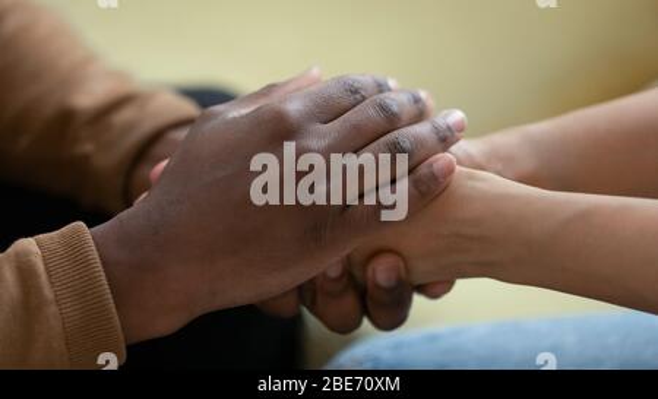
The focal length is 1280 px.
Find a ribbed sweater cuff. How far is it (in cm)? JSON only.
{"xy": [82, 295], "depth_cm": 64.1}
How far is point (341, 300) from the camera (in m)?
0.78
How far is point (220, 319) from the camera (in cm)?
83.5
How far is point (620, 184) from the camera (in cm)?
76.3
